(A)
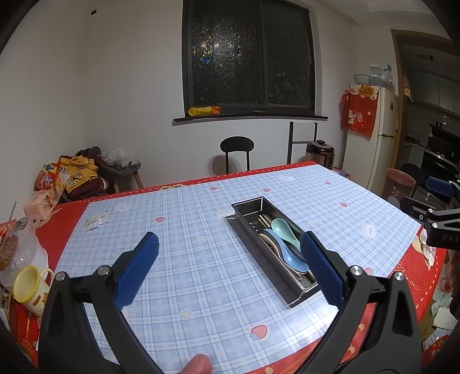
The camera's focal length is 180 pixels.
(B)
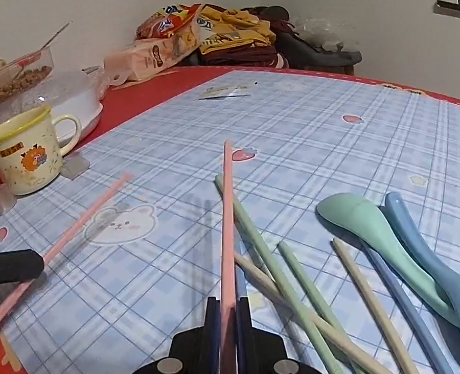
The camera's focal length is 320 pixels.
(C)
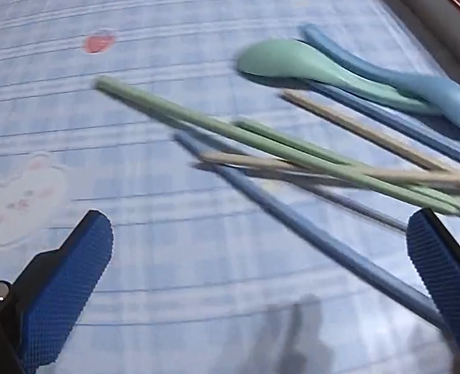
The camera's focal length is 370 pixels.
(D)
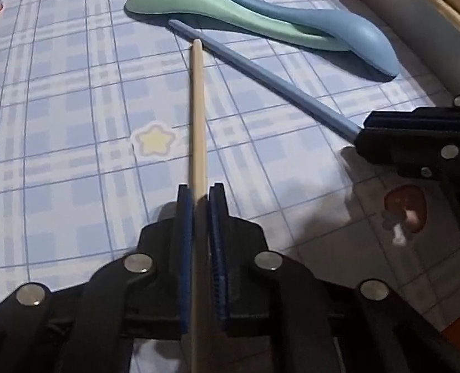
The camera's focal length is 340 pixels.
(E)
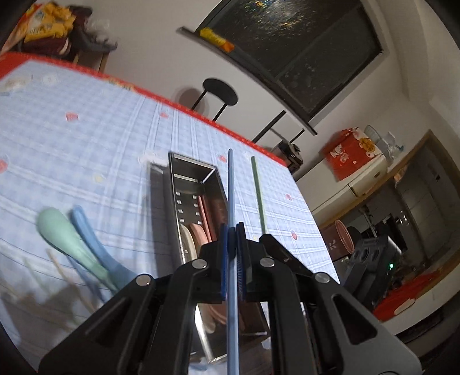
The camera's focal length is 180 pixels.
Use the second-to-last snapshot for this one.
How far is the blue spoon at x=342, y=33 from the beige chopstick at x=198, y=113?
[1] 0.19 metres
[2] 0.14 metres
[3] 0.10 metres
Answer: 3
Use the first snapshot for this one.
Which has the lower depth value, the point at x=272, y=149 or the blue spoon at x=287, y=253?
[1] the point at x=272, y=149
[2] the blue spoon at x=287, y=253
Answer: 2
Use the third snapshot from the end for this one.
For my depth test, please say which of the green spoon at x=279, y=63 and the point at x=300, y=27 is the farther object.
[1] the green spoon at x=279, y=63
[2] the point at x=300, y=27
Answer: 2
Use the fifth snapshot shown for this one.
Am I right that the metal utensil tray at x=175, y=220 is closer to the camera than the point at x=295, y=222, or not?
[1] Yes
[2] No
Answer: 1
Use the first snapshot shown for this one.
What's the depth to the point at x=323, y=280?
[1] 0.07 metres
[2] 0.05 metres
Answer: 1
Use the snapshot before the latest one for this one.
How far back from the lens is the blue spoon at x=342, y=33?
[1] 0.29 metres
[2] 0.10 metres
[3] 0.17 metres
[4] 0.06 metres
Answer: 3
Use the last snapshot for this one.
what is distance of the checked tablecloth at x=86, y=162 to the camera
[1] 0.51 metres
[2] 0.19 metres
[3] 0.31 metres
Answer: 2
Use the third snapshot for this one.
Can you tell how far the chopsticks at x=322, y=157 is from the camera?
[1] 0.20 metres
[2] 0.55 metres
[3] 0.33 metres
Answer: 1
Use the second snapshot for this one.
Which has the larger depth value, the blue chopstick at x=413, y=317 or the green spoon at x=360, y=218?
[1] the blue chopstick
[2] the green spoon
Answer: 2
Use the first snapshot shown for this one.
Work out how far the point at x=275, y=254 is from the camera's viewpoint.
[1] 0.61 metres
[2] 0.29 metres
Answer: 2
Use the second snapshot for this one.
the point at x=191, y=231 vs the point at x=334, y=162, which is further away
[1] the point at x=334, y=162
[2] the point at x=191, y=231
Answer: 1
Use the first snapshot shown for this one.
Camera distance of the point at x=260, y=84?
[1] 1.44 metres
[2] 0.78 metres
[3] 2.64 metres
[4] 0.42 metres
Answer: 1
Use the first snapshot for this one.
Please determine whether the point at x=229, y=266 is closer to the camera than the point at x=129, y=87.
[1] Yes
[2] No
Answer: 1
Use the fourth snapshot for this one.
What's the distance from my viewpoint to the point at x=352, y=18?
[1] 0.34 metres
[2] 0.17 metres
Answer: 2
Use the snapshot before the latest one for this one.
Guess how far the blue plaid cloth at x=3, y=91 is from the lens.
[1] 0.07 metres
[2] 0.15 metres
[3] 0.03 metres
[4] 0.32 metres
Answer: 2
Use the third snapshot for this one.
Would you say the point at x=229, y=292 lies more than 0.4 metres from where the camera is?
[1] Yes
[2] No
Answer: 2
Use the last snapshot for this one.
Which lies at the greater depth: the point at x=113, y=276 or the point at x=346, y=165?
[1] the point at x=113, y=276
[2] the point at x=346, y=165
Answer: 2
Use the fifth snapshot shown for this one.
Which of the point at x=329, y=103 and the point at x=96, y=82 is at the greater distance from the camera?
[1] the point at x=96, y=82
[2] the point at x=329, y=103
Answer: 2
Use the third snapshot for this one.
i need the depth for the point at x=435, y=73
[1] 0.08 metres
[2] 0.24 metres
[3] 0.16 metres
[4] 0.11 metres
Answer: 2
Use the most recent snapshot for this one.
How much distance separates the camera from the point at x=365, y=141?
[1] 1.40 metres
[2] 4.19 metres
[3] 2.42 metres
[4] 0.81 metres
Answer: 1
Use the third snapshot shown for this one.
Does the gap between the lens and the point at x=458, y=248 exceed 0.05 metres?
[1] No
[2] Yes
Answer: 2
